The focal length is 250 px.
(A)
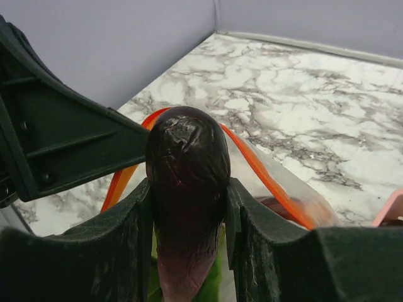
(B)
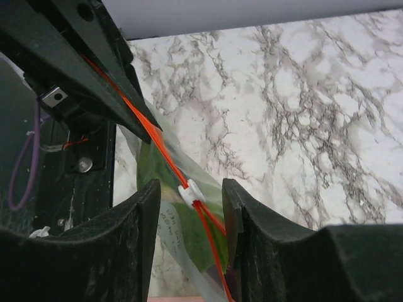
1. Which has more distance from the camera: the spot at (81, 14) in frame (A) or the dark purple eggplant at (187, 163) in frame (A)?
the spot at (81, 14) in frame (A)
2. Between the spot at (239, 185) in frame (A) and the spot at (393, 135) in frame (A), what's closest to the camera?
the spot at (239, 185) in frame (A)
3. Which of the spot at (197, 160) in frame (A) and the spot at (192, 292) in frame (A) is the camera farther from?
the spot at (192, 292) in frame (A)
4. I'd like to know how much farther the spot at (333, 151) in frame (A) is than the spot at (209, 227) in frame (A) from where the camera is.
29.2 centimeters
